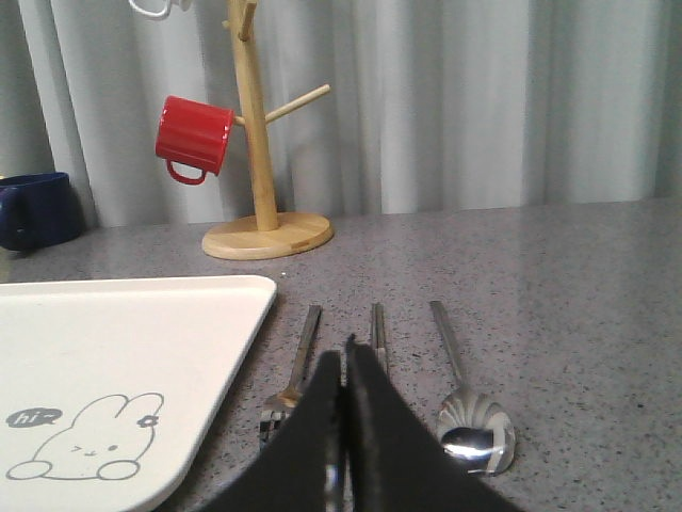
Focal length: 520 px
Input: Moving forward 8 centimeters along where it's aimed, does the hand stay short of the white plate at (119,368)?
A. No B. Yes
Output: B. Yes
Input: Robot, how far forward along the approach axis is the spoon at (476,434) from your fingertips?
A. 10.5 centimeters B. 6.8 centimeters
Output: A. 10.5 centimeters
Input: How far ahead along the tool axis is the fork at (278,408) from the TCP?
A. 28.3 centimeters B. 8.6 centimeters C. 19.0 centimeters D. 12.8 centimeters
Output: D. 12.8 centimeters
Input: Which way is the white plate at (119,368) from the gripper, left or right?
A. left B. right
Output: A. left
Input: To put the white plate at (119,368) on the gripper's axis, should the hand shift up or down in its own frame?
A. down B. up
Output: A. down
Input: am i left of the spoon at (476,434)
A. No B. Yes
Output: B. Yes
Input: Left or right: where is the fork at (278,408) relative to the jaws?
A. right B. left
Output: B. left
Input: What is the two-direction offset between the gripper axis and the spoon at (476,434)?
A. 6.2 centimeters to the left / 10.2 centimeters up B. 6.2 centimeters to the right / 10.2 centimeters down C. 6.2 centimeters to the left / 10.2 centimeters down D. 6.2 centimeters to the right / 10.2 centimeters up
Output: B. 6.2 centimeters to the right / 10.2 centimeters down
